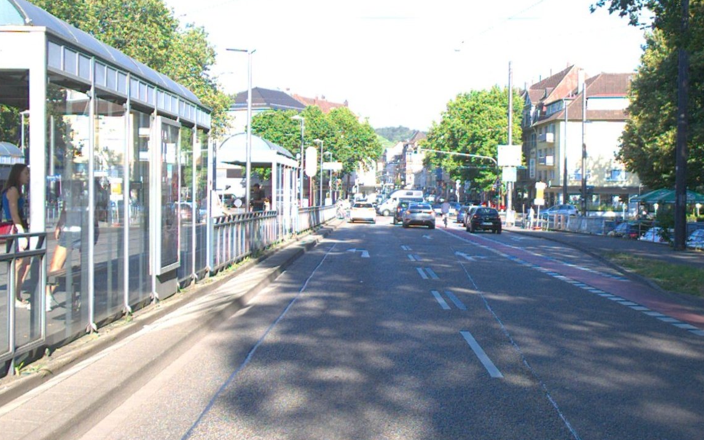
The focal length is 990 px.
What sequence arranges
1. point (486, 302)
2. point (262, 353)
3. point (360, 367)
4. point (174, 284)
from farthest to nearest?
point (486, 302) > point (174, 284) > point (262, 353) > point (360, 367)

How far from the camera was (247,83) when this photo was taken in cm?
2238

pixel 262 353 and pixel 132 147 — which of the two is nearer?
pixel 262 353

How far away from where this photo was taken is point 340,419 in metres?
7.16

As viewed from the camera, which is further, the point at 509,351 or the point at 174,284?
the point at 174,284

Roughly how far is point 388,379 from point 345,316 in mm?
4701

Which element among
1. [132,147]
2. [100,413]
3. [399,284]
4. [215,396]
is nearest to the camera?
[100,413]

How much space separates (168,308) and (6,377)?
15.7 ft

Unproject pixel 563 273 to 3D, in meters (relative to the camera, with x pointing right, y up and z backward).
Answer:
(4.78, -1.16, -22.25)

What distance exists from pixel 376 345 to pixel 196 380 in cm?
270

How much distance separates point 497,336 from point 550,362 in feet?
6.06

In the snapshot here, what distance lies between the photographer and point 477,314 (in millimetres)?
13807

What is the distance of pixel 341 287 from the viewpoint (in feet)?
57.6

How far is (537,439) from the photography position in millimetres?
6624

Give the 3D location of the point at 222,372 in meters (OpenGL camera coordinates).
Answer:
(-1.18, -1.33, -9.18)

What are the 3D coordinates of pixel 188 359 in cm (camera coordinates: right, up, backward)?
(-158, -128, -969)

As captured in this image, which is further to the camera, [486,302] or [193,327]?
[486,302]

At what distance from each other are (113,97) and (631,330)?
6.74m

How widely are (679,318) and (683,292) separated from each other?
4.23 metres

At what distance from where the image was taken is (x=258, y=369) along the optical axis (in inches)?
360

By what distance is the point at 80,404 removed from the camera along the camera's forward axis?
681 cm

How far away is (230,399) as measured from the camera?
7.79m

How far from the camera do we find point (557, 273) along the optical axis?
22.2 meters
